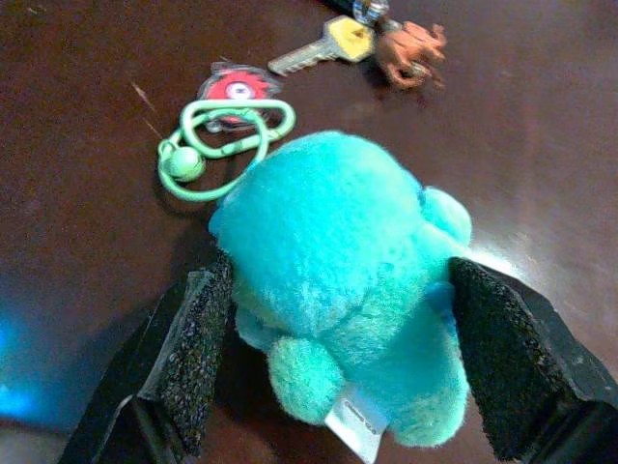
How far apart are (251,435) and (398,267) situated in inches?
2.66

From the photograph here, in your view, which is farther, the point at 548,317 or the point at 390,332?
the point at 390,332

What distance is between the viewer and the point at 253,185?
0.357ft

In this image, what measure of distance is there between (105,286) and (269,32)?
0.433 feet

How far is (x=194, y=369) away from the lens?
0.258 feet

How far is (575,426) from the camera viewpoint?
66 millimetres

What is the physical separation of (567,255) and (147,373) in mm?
161

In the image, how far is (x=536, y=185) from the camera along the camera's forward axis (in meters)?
0.168

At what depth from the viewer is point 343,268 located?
3.82 inches

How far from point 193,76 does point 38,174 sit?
0.239 feet

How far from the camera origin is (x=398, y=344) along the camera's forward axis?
10.1cm

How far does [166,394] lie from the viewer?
6.7 centimetres

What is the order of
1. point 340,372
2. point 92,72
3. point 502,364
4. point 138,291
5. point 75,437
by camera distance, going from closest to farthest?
point 75,437, point 502,364, point 340,372, point 138,291, point 92,72

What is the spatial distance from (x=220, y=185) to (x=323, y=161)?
0.064 m

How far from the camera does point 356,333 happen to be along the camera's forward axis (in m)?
0.099

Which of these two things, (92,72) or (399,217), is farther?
(92,72)

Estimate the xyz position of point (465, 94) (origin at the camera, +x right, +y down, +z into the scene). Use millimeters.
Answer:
(72, -63, 181)

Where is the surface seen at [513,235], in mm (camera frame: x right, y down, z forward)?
(82, 2, 158)

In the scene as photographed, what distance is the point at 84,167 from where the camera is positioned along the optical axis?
0.150m

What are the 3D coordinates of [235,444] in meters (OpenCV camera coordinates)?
(-0.022, 0.063, 0.116)

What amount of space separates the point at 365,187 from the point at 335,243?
1.7cm

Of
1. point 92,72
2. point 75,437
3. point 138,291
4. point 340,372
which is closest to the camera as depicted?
point 75,437

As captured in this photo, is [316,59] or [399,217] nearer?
[399,217]
